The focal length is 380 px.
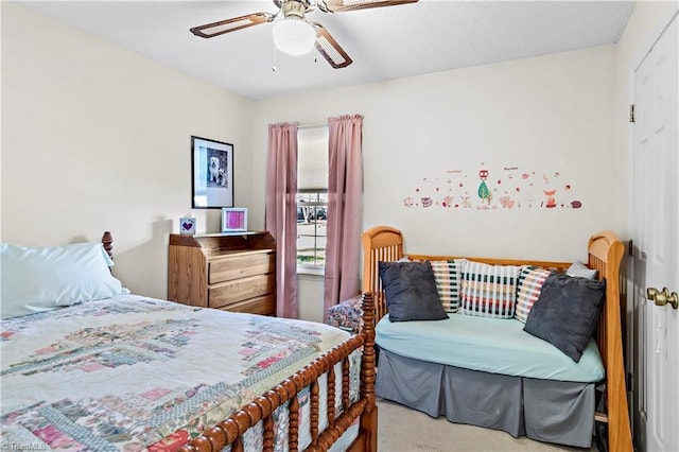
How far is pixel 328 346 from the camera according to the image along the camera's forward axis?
159 centimetres

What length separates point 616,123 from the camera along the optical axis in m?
2.65

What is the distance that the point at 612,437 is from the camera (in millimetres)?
1918

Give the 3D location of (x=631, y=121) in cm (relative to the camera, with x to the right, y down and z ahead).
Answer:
(170, -61, 222)

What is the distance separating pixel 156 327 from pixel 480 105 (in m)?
2.83

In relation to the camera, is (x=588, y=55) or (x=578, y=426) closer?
(x=578, y=426)

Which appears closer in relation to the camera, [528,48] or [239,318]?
[239,318]

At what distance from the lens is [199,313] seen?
2.02m

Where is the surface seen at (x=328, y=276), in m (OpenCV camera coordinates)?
(-0.11, 0.48, 3.65)

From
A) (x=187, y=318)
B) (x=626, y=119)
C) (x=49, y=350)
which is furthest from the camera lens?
(x=626, y=119)

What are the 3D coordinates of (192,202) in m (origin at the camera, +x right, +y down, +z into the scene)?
(-1.34, -0.22, 3.49)

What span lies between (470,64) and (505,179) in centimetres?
98

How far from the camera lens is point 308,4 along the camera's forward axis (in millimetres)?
1990

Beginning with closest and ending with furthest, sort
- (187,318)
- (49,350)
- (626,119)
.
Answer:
(49,350), (187,318), (626,119)

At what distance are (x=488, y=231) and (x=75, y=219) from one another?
3044 mm

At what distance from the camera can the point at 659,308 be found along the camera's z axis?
1595 mm

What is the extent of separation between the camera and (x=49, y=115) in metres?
2.42

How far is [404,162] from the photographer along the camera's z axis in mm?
3428

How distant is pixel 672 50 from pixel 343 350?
5.86 feet

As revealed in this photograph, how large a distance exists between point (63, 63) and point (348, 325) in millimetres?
2661

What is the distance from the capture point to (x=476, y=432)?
223 cm

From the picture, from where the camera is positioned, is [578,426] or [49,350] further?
[578,426]

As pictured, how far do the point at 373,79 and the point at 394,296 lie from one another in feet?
6.47
